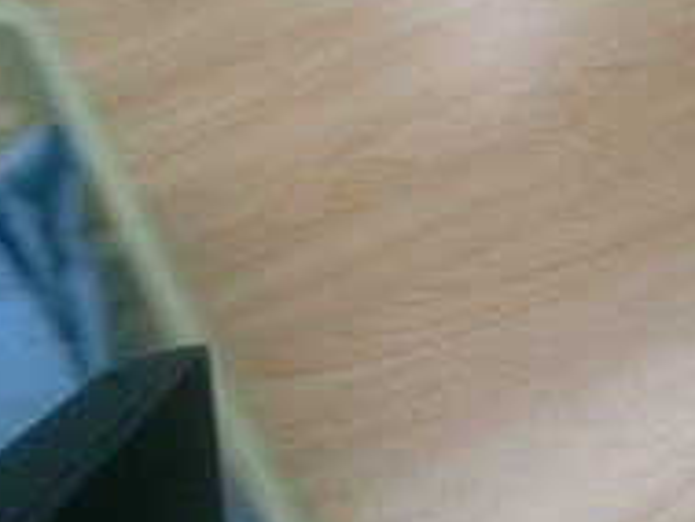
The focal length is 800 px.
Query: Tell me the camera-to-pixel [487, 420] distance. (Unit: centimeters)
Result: 23.9
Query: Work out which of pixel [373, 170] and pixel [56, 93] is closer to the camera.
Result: pixel [56, 93]
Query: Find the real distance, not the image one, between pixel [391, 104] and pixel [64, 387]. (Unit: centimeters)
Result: 16.5
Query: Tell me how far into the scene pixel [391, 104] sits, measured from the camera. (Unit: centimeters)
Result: 31.7
